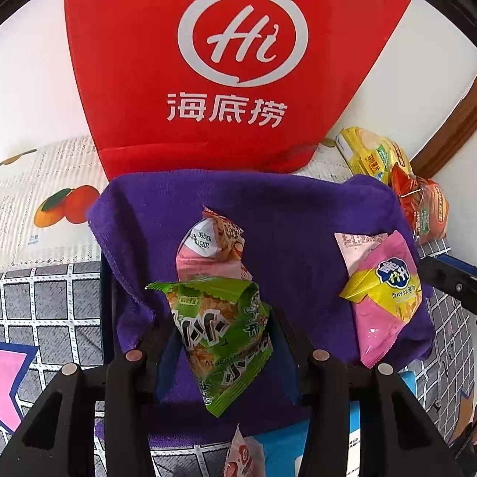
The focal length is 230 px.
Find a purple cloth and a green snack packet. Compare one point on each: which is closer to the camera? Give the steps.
Purple cloth: pixel (288, 217), depth ~ 21.8 cm
Green snack packet: pixel (219, 315), depth ~ 9.3 cm
Compare the depths: 9.3 < 21.8
Closer: green snack packet
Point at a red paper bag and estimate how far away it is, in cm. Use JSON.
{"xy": [182, 83], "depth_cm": 12.2}
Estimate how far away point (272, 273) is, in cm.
19.7
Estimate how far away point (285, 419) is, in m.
0.123
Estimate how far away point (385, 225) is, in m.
0.231
